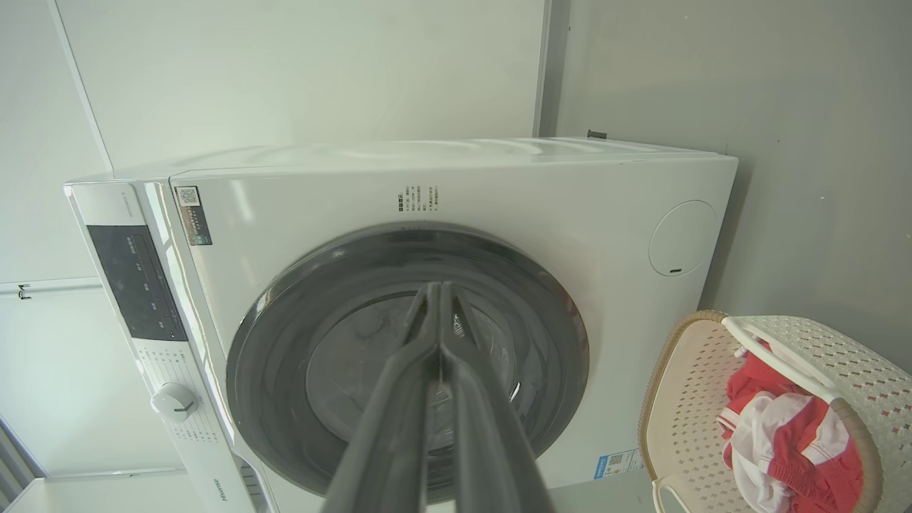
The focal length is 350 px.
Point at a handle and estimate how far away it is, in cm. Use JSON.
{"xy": [824, 390], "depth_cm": 24.5}
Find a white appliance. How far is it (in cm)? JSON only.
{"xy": [600, 209], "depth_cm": 44.4}
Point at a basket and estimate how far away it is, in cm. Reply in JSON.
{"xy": [793, 337], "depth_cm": 31.5}
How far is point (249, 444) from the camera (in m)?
0.477
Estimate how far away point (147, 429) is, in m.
1.539
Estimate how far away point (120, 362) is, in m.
1.415
